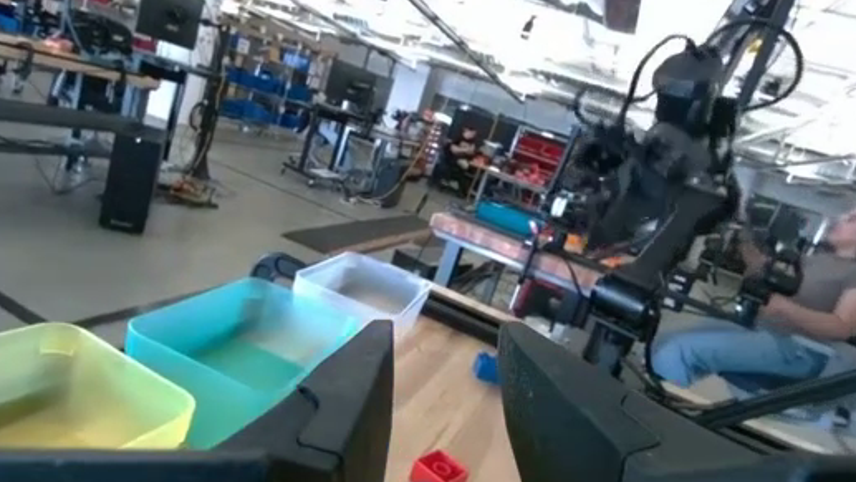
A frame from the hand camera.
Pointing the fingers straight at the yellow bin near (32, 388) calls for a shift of 9.8 inches left and 5.5 inches down.
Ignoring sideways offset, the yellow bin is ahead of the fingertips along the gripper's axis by 7.6 inches.
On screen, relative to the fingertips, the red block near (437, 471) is lower.
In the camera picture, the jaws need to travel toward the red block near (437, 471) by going down.
